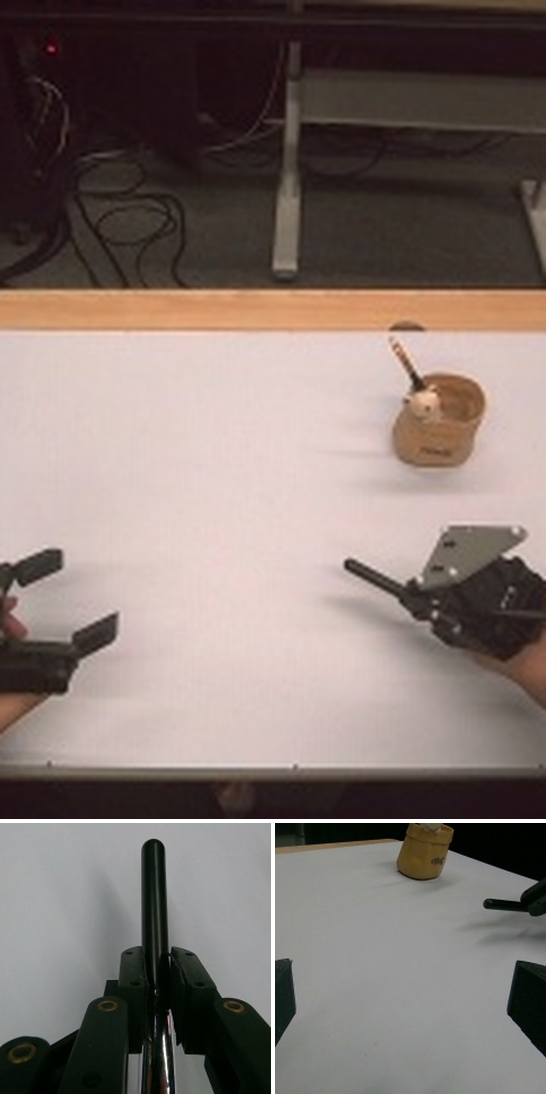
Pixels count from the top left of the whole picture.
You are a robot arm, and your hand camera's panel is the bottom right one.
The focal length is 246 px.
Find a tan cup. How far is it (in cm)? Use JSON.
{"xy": [422, 856], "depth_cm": 38.7}
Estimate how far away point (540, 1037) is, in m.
0.080
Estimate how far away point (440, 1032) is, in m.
0.173
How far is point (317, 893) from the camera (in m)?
0.319
